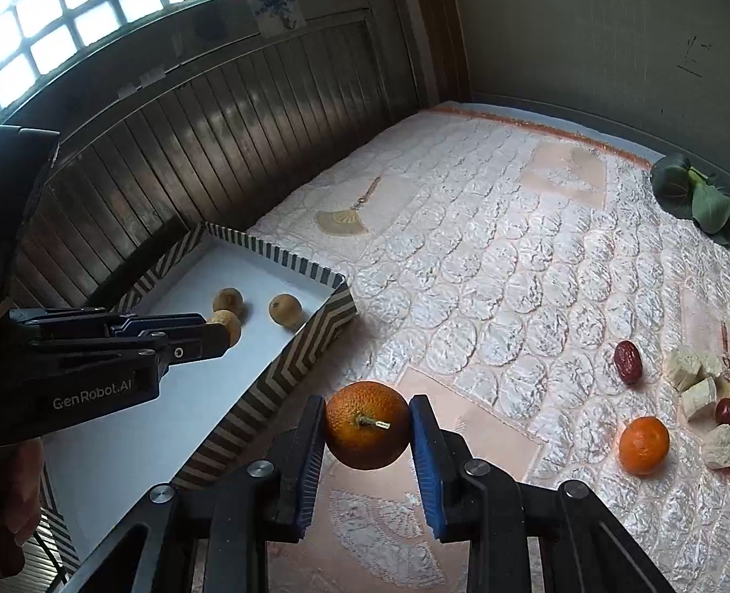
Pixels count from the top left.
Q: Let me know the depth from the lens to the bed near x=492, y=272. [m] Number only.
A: 0.25
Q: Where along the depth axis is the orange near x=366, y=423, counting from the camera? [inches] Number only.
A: 4
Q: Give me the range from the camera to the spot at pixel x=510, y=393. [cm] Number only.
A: 18
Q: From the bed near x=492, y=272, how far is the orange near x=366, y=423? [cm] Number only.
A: 18
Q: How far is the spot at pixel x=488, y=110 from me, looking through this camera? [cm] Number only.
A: 48
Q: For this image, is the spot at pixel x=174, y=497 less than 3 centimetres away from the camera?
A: No.
